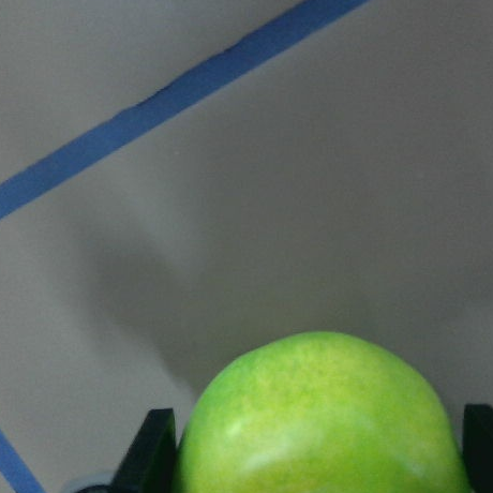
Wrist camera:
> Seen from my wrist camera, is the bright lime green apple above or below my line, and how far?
up by 0.6 inches
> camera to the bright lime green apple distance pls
about 5.2 inches
